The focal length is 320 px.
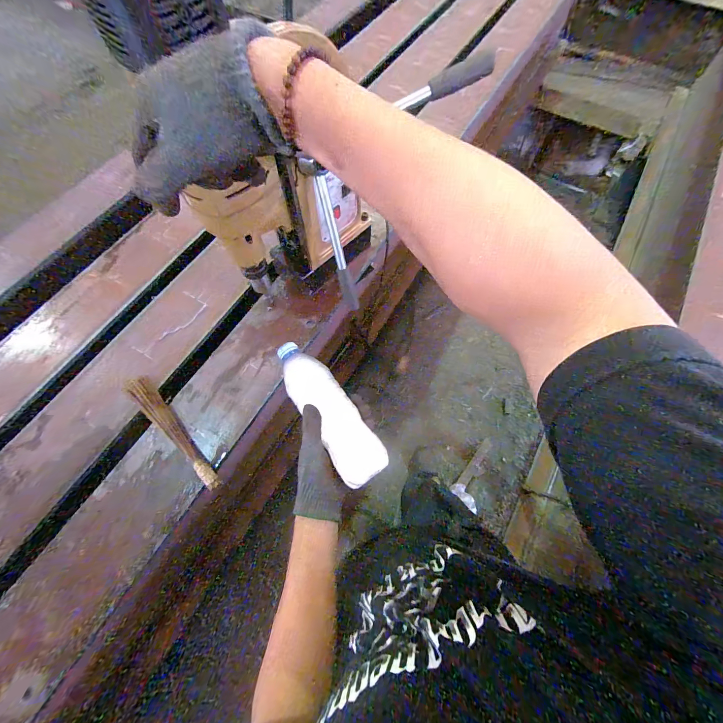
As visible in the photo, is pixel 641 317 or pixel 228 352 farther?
pixel 228 352

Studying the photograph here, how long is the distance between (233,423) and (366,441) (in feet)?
0.85

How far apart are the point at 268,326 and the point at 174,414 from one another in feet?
0.74

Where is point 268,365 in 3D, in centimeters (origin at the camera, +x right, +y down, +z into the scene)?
(-17.7, 0.8, 60.8)

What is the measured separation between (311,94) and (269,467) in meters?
0.50

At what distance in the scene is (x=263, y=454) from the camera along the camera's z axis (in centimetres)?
54.7

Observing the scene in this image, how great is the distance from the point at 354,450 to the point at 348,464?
0.067 ft

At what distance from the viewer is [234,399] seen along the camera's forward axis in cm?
57.4

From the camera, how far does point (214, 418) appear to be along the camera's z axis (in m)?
0.56

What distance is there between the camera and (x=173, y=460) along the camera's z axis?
51.2 cm

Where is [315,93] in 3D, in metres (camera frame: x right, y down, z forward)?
(-0.027, -0.158, 0.189)

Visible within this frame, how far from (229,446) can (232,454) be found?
0.01 m

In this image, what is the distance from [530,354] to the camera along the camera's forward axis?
0.756 feet

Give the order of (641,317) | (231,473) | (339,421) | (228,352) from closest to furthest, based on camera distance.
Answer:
1. (641,317)
2. (339,421)
3. (231,473)
4. (228,352)

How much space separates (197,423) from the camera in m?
0.55

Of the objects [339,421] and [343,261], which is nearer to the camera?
[339,421]

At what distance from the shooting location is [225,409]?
565 millimetres

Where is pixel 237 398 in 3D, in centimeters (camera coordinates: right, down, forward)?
(-22.2, 6.7, 57.6)

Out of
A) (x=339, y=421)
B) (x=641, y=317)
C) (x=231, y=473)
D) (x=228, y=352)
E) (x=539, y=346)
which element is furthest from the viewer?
(x=228, y=352)

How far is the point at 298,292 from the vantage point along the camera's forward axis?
0.63 metres

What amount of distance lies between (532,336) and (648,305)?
64mm

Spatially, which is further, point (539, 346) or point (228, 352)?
point (228, 352)

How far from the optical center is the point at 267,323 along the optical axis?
62.8cm
